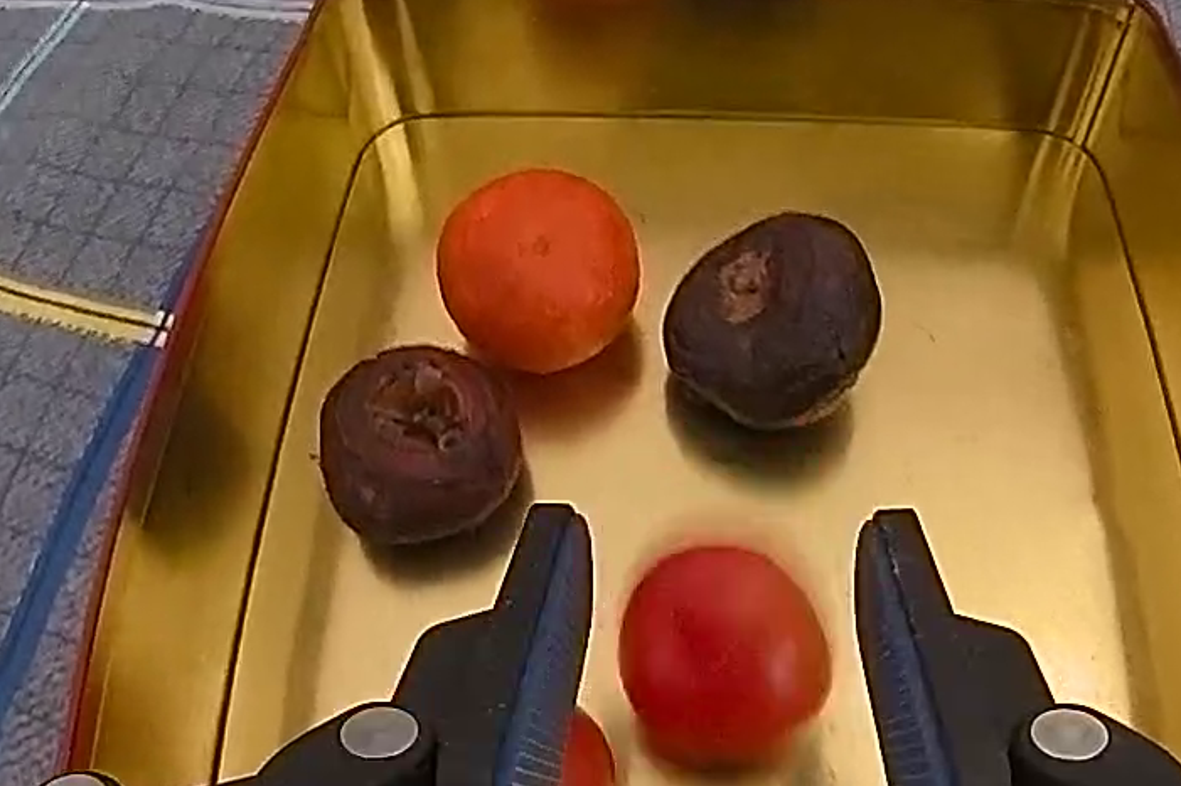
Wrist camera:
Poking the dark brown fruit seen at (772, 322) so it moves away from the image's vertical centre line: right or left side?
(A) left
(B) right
A
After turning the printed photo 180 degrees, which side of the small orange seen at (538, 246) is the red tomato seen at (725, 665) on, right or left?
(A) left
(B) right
A
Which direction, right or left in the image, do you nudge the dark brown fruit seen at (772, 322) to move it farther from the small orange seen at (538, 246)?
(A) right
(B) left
A
